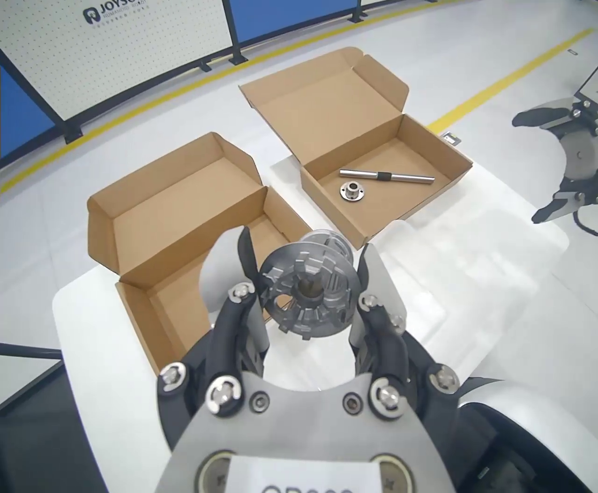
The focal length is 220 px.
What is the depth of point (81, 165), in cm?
142.5
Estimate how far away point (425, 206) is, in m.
0.49
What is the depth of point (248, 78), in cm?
163.8
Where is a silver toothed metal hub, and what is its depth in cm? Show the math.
Position in the image: (310, 290)
Edge pixels: (298, 241), (321, 336)
Span in the image = √((321 − 298)² + (336 − 241)²) = 98 px
Physical span ≈ 5.7 cm
Distance from the camera = focal length × physical span / span in the image = 220 × 5.7 / 98 = 12.8 cm
